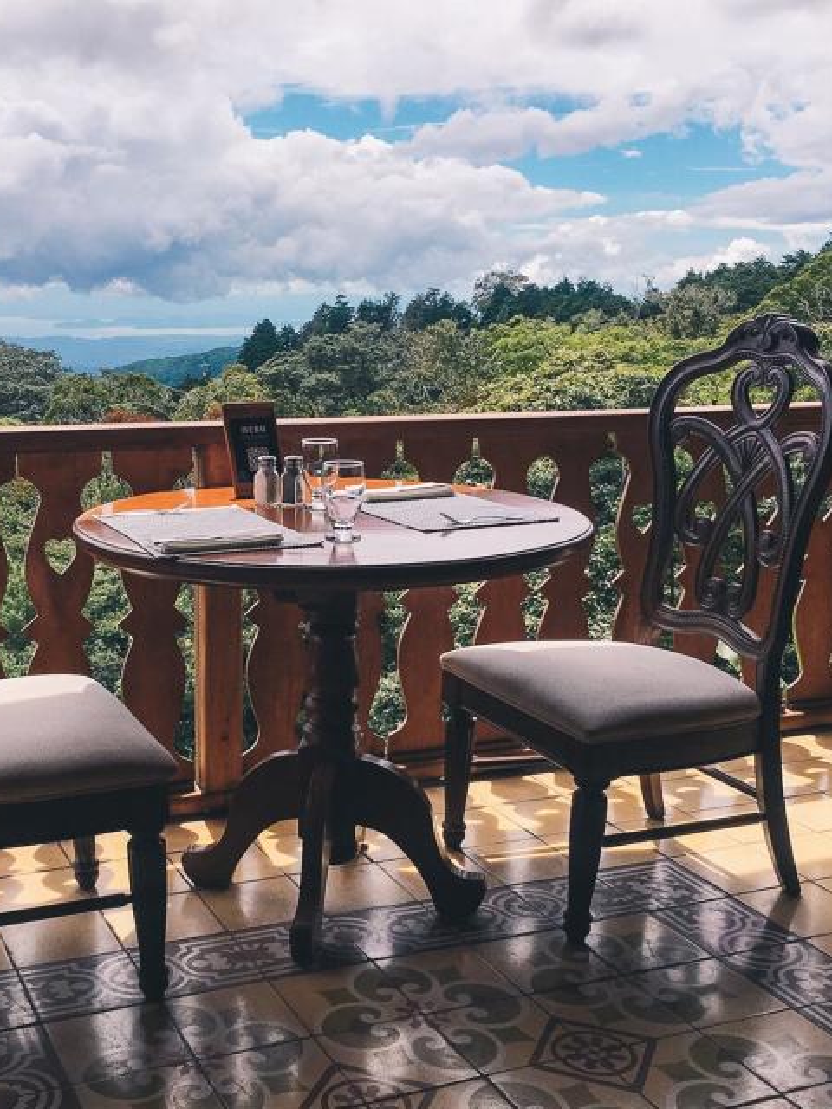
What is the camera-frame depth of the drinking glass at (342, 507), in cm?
243.2
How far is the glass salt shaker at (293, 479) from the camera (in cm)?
266.2
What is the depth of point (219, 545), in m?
2.227
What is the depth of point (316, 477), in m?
2.650
